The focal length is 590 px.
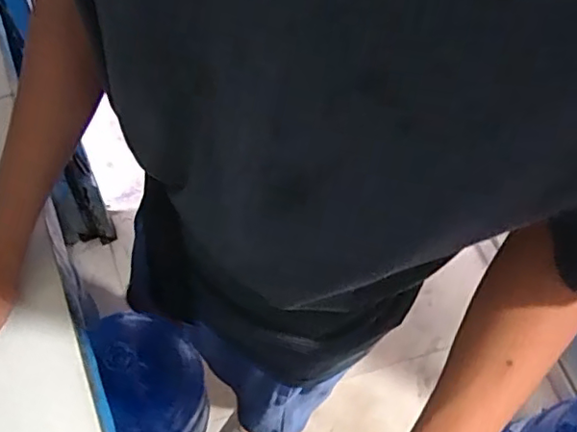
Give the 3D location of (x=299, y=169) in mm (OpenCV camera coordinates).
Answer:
(4, -23, 312)

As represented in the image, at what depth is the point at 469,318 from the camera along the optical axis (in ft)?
1.372

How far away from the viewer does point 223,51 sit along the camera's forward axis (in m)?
0.303

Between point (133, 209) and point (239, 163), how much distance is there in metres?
1.228

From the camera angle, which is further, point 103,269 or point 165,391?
point 103,269

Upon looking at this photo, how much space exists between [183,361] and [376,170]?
29.73 inches

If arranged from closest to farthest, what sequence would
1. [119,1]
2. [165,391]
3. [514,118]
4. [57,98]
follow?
[514,118], [119,1], [57,98], [165,391]

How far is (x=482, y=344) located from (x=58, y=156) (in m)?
0.357

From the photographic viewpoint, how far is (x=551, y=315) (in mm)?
394

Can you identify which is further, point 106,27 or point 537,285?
point 537,285

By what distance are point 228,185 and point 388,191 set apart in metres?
0.107

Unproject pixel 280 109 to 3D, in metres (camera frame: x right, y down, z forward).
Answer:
(-0.006, -0.050, 0.292)

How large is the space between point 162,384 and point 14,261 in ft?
1.630

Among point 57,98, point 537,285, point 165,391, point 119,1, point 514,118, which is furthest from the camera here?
point 165,391

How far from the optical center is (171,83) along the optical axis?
0.345 metres

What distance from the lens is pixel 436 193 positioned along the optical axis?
0.282 meters

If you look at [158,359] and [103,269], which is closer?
[158,359]

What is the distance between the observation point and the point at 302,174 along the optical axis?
0.313m

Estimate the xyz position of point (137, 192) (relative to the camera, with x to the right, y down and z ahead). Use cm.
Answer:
(-40.4, -6.0, 153.4)

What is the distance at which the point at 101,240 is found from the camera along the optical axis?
4.568ft

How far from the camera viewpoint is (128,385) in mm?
877

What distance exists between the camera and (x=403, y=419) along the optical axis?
1.291 meters

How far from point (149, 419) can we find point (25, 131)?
1.893 ft
